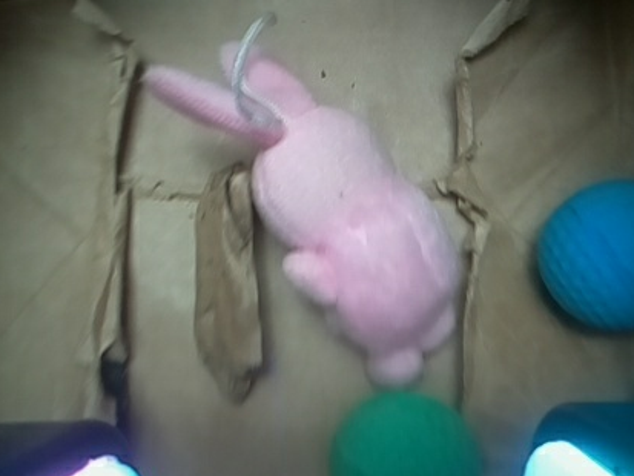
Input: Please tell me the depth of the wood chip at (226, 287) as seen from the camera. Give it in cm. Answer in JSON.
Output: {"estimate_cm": 13.3}
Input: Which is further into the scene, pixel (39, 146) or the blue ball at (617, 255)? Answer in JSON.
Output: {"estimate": "pixel (39, 146)"}
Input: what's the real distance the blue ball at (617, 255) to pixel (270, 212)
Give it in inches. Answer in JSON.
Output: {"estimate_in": 3.3}
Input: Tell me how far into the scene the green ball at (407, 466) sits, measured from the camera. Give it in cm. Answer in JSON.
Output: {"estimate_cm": 11.6}
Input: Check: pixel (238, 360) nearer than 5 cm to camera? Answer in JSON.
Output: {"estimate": false}
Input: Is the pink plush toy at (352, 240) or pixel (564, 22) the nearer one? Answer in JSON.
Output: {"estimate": "pink plush toy at (352, 240)"}
